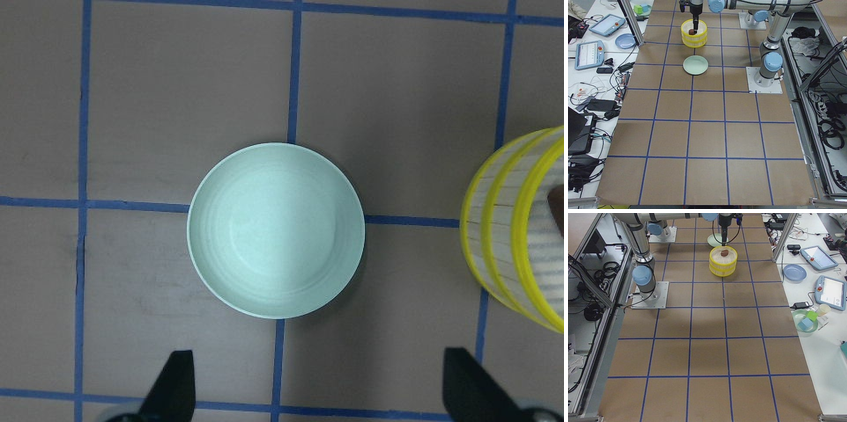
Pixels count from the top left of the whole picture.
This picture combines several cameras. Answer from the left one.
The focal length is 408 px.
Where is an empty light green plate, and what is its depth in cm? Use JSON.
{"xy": [276, 228], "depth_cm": 47.9}
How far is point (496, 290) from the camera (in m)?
0.43
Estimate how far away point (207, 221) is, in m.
0.47
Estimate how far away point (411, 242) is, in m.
0.48
